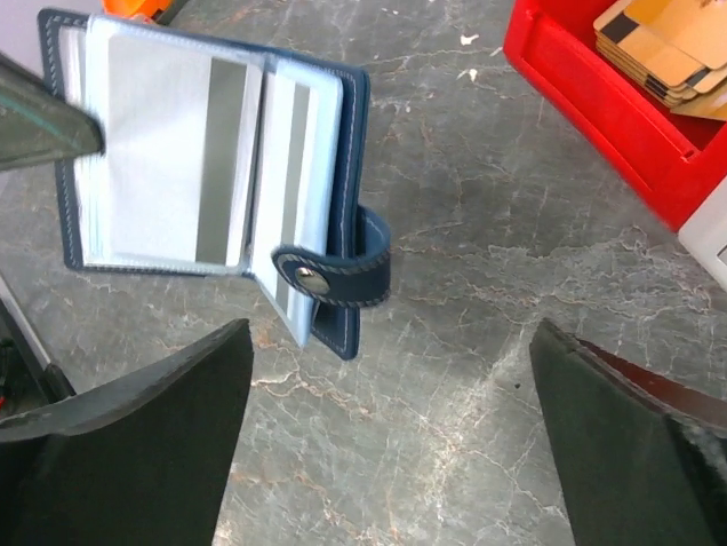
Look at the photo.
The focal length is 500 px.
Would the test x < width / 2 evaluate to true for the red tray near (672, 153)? No.
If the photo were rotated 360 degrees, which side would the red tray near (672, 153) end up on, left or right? Right.
